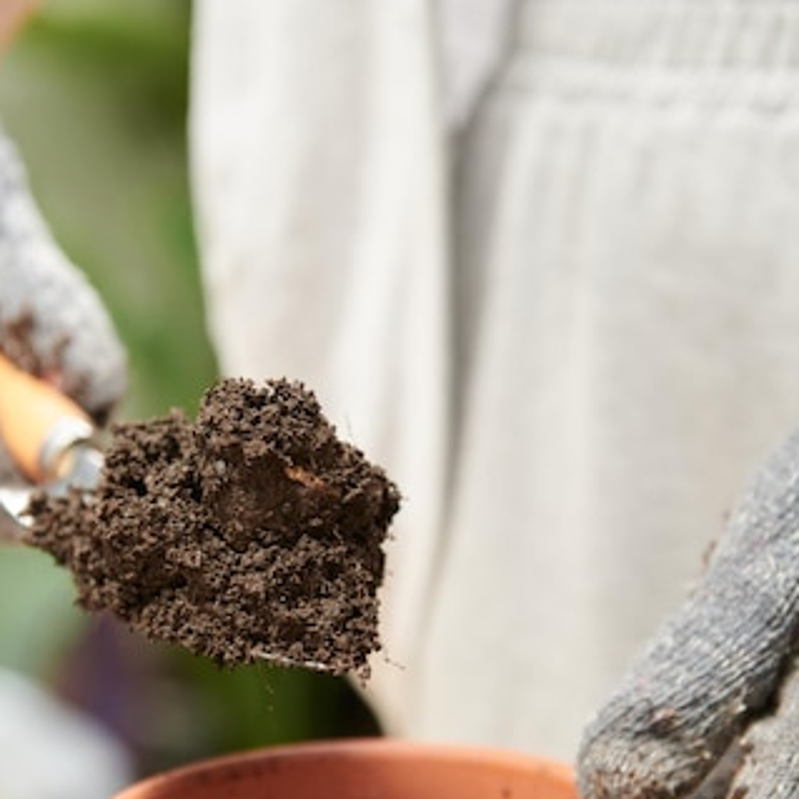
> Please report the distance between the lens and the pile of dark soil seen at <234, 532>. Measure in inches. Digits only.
28.9
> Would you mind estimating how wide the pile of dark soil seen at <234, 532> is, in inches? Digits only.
4.0
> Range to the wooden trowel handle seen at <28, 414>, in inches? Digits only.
33.7
